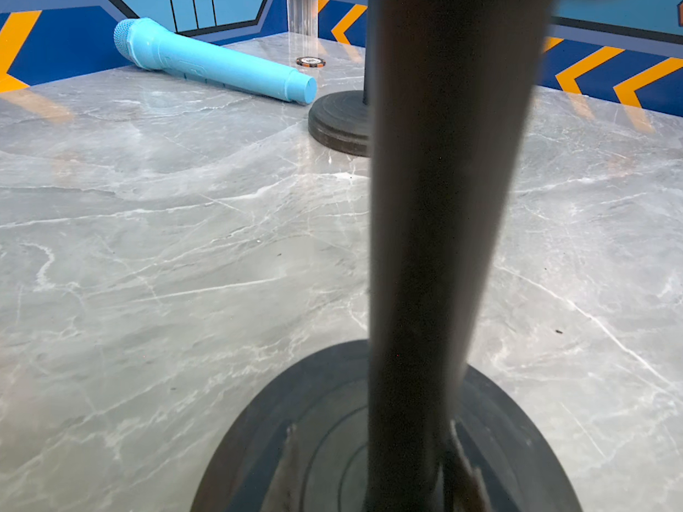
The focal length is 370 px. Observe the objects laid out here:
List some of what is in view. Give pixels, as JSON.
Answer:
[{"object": "black pole", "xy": [422, 247]}]

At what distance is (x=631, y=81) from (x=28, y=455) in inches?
27.61

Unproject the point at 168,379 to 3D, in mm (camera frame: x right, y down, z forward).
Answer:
(-65, 44, 152)

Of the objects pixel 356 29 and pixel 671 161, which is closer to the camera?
pixel 671 161

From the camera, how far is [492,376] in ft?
0.507

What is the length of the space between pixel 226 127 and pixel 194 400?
242 millimetres

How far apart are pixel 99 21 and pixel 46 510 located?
0.493m

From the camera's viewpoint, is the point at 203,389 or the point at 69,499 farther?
the point at 203,389

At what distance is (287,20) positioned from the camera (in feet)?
2.320

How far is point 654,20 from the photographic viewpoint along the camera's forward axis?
17.40 inches

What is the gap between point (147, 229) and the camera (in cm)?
21.8

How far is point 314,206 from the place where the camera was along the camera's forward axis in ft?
0.794

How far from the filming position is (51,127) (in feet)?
1.014

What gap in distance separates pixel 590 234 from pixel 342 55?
44.9 cm

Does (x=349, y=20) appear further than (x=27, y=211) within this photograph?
Yes

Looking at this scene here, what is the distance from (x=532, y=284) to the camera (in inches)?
7.66

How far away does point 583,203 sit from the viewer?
25.9 centimetres

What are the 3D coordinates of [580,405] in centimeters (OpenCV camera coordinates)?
(9.7, 5.6, 14.5)
